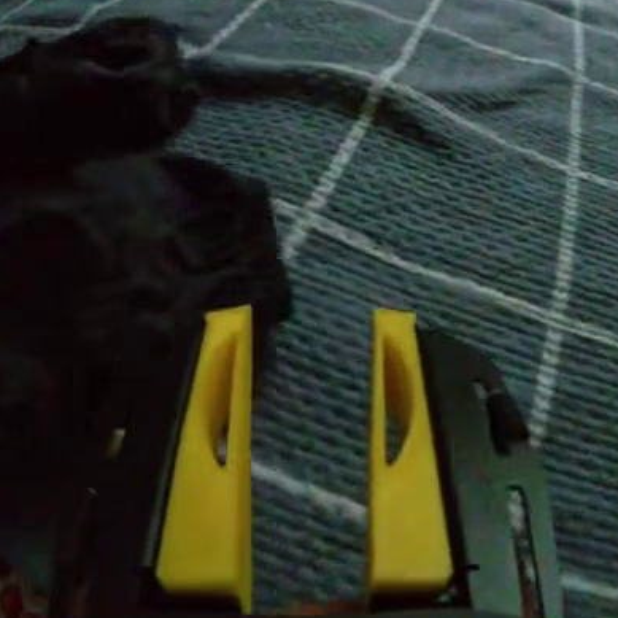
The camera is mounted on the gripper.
How far does the camera sit from the surface at x=305, y=62, in centimeters? ~37.4 cm
So how far away from us is the surface at x=593, y=372 in this picture, in centimeters? ~25.4 cm
Is distance camera to the surface at x=599, y=399 smaller than 10 cm? No
Of the surface at x=456, y=124 and the surface at x=574, y=490, which has the smaller depth? The surface at x=574, y=490
Please tell me the depth of the surface at x=307, y=483 as seen from the camera. Give it in centimeters. ~22.9 cm
Estimate depth: the surface at x=305, y=363. Give it in centimeters. ~25.8 cm
Using depth, how far is the surface at x=593, y=372 from the surface at x=305, y=363, in centimeters? ~18.7 cm
Tell me the distance between the surface at x=305, y=62 and the surface at x=599, y=399. Give it in centimeters. ~36.2 cm
